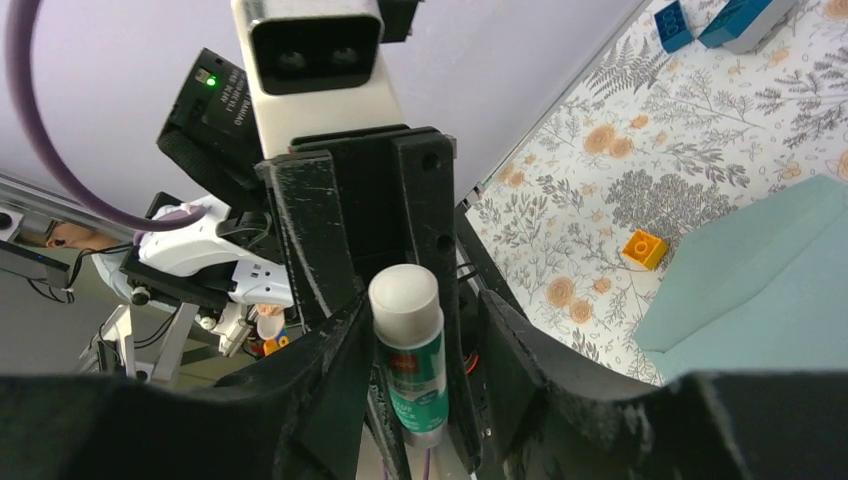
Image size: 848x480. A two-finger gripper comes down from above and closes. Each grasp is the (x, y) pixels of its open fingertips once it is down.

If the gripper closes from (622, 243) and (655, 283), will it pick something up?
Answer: Yes

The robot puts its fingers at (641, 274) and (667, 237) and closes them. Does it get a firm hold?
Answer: Yes

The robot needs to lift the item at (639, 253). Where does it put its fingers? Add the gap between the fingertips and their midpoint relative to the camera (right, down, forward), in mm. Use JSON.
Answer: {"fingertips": [[633, 273], [663, 232]], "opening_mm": 54, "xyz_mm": [238, 9, 466]}

